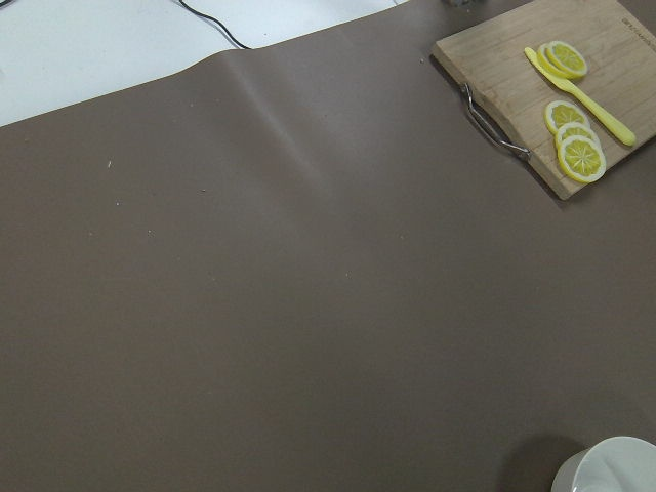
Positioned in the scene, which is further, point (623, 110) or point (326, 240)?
point (623, 110)

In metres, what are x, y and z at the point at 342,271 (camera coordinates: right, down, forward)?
(0.013, 0.021, 0.441)

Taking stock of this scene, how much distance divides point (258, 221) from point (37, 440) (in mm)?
240

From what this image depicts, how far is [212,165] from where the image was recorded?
45.8cm

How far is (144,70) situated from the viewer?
612mm

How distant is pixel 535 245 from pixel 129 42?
0.56 metres

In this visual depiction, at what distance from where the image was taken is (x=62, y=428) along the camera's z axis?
34.4 centimetres

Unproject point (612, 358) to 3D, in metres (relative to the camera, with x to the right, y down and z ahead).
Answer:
(0.276, 0.107, 0.463)

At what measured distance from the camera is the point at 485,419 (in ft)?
1.35

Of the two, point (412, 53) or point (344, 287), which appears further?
point (412, 53)

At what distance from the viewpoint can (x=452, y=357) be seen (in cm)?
42.9

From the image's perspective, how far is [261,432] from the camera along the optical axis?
0.37m

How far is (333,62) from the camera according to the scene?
0.54 m

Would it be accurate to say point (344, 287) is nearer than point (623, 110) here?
Yes

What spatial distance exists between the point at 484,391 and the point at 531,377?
0.05m

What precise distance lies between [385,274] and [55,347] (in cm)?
28.1

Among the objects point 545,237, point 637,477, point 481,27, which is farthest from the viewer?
point 481,27

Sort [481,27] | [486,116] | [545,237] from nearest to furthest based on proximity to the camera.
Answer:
[545,237] → [486,116] → [481,27]

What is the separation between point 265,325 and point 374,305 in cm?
10.0

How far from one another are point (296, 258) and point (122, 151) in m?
0.19

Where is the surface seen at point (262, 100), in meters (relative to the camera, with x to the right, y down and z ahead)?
(-0.069, -0.156, 0.501)

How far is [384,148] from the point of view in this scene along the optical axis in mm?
509

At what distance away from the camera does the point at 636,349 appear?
472 millimetres
